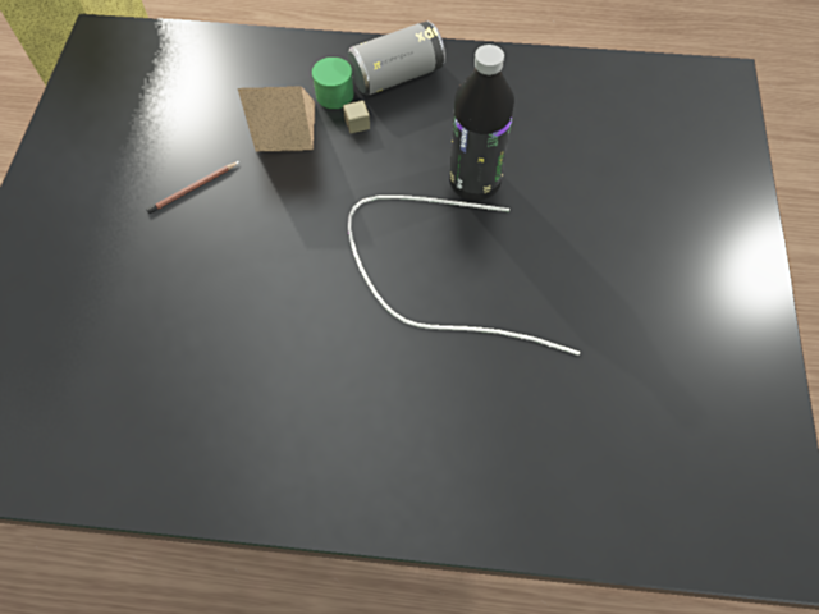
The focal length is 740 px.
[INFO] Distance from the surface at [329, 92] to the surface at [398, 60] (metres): 0.102 m
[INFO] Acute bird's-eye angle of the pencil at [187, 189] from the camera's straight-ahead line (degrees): 54°
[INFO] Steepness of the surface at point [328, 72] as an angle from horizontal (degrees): 0°
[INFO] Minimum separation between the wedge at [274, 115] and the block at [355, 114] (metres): 0.042 m
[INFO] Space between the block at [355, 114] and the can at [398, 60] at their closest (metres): 0.020 m
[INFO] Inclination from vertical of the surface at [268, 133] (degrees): 0°
